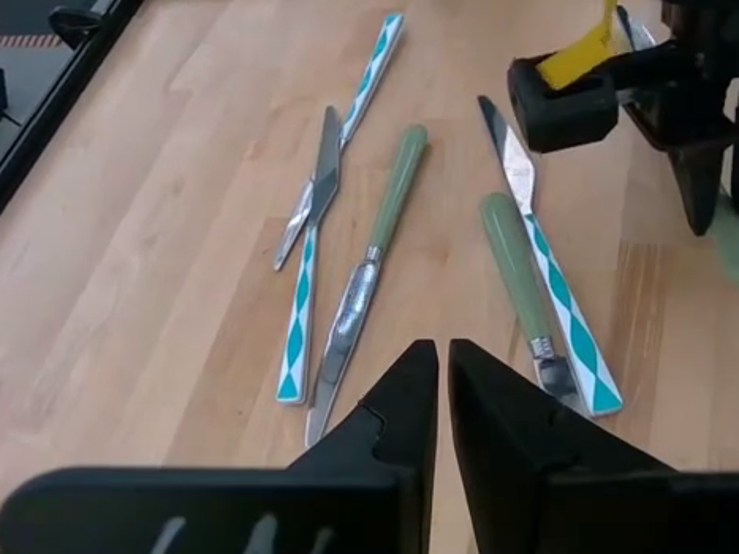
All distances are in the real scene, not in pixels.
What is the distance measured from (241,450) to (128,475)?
277 millimetres

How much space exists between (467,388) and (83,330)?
37.6 cm

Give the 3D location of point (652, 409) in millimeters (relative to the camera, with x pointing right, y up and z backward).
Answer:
(131, -61, -230)

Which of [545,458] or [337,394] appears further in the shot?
[337,394]

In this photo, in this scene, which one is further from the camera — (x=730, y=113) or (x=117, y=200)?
(x=117, y=200)

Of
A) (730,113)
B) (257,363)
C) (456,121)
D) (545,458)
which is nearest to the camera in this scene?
(545,458)

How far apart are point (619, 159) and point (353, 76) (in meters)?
0.22

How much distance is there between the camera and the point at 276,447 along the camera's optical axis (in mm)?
287

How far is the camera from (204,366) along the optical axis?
330 millimetres

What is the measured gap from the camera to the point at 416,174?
0.35 m

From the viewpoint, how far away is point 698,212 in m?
0.23

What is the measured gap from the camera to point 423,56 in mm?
401

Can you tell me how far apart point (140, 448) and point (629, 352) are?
0.936 ft

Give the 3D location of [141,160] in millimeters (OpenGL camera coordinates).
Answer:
(-202, 103, -464)

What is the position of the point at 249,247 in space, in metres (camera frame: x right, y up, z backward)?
(-0.084, 0.021, -0.367)

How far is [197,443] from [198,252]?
14.2 centimetres

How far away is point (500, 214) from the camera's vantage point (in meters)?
0.30

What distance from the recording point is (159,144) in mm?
466

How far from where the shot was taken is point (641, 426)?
0.23 meters

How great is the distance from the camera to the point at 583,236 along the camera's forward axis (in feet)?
0.93

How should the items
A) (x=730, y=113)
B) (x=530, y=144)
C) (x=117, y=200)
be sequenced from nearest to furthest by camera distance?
(x=530, y=144) → (x=730, y=113) → (x=117, y=200)

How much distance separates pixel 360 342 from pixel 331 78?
0.788ft

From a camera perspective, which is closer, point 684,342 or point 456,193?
point 684,342
